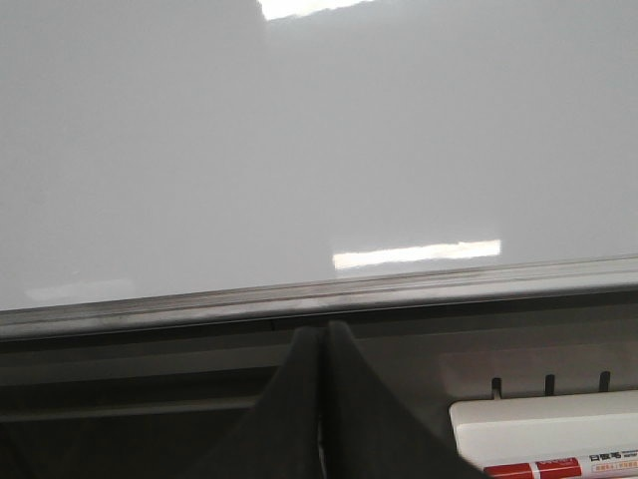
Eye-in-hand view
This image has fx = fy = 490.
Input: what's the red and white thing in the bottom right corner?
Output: It looks like a whiteboard marker with Chinese text on it.
Input: whats the distance to the whiteboard near [300, 131] from the gripper fingers
[cm]
Output: 22.4 cm
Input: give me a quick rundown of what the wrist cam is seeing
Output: A large glossy white board with a metal edge fills the upper part of the view, with bright light reflecting off it. Below the edge it's darker, with a white container at the lower right holding something red and white. A dark blurry shape, probably part of the gripper, sticks up at the bottom centre.
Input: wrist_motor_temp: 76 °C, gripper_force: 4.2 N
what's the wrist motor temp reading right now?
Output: The wrist motor is at 76 °C.
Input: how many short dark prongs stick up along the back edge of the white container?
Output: Three prongs
